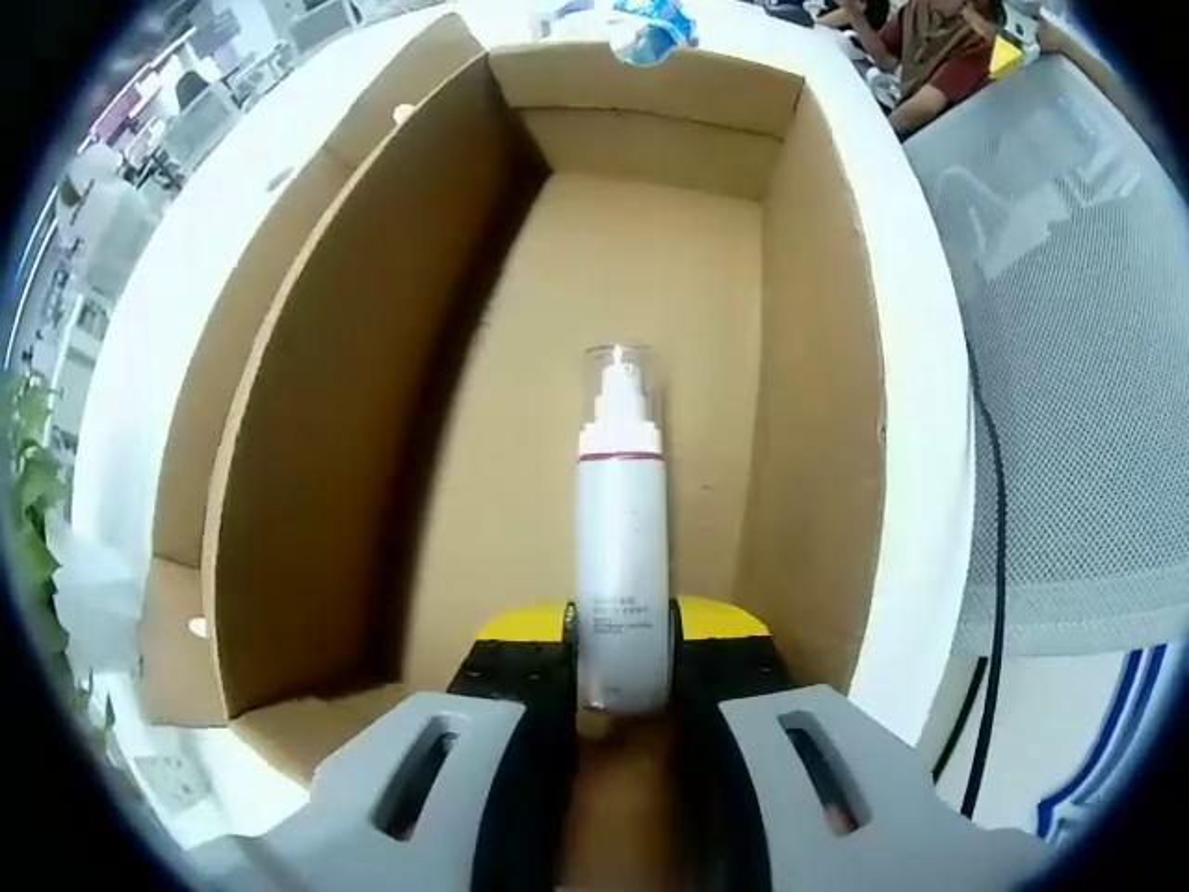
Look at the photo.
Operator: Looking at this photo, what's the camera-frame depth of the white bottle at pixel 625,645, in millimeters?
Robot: 101
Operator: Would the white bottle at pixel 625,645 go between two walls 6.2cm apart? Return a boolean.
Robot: true
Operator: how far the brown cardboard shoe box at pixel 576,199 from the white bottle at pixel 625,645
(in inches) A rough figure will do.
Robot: 8
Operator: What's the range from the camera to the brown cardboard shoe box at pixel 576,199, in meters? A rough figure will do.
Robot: 0.19
